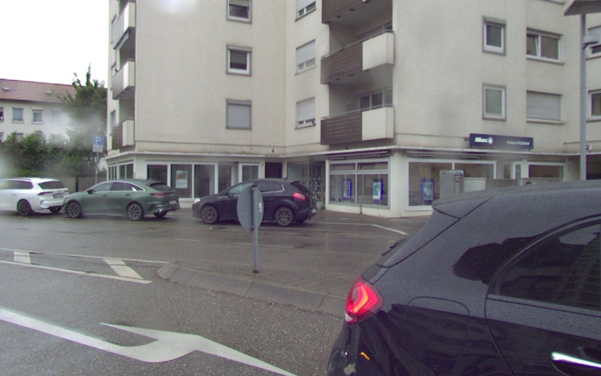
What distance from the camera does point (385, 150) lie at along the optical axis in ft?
63.5

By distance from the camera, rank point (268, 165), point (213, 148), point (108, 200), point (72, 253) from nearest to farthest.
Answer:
1. point (72, 253)
2. point (108, 200)
3. point (213, 148)
4. point (268, 165)

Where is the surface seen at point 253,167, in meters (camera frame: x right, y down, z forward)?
(-2.63, -1.10, 27.10)

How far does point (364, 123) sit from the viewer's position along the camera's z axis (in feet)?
65.8

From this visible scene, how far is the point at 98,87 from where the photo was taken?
121 ft

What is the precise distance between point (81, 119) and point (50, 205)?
63.9 feet

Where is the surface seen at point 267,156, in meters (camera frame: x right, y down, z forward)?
(-1.75, -1.62, 25.98)

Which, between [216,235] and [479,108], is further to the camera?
[479,108]

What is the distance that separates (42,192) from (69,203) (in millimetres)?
1479

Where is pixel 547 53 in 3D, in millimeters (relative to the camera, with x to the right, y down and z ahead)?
(11895, -6320, 24634)

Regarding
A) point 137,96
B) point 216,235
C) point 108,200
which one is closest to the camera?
point 216,235

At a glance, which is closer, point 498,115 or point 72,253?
point 72,253

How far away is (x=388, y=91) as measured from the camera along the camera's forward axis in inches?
872

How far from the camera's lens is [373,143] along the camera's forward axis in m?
20.4

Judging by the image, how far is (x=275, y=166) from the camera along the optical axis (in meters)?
29.9

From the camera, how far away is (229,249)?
10.1 metres

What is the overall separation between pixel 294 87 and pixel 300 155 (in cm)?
383

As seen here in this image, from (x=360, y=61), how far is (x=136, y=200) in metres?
10.4

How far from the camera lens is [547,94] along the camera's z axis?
2343 cm

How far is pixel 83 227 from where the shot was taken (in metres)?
14.6

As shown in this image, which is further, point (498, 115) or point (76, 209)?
point (498, 115)

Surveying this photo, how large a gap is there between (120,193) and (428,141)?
11798 millimetres

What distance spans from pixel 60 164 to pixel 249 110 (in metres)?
17.7
